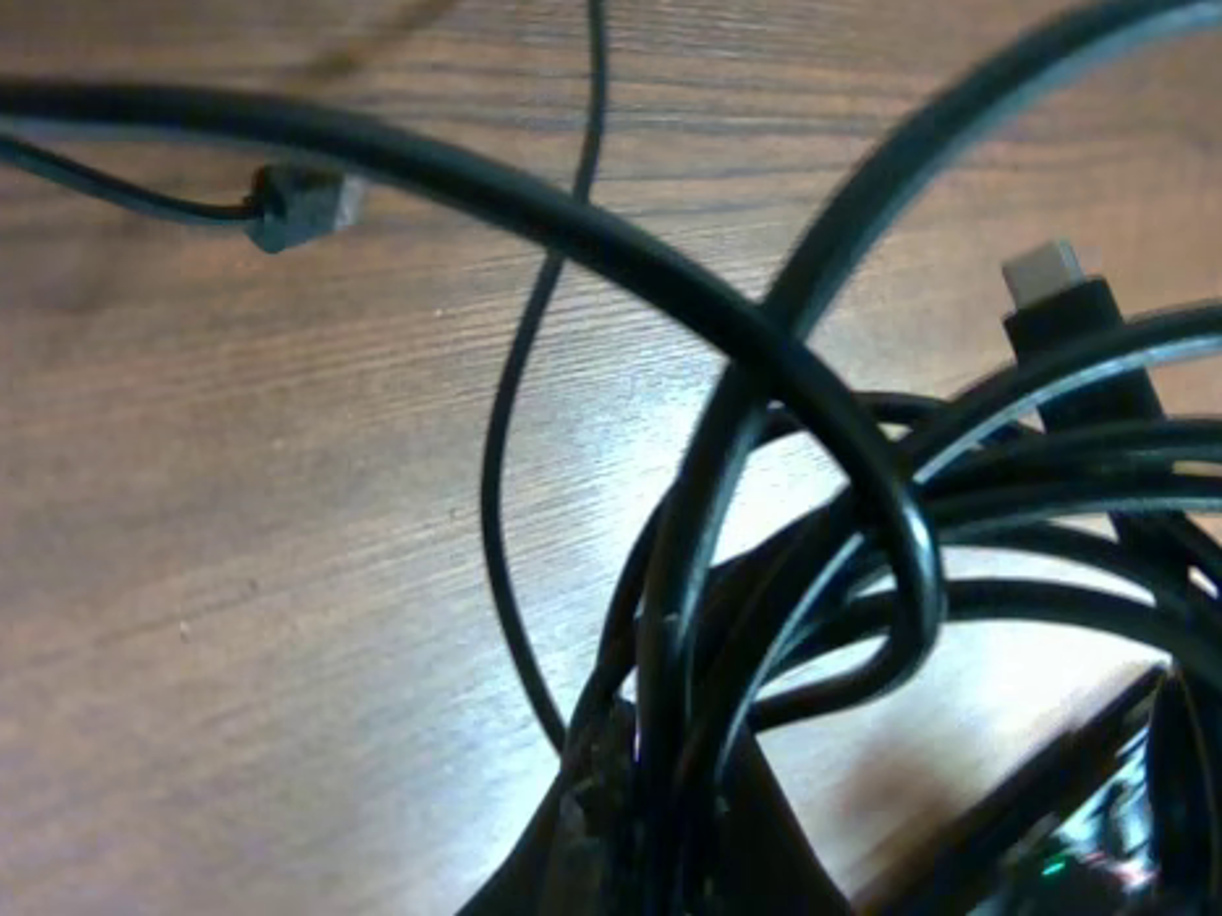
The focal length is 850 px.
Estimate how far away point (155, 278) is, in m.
0.15
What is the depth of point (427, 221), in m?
0.18
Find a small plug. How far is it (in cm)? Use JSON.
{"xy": [283, 200], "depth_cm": 15.7}
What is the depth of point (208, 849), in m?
0.19
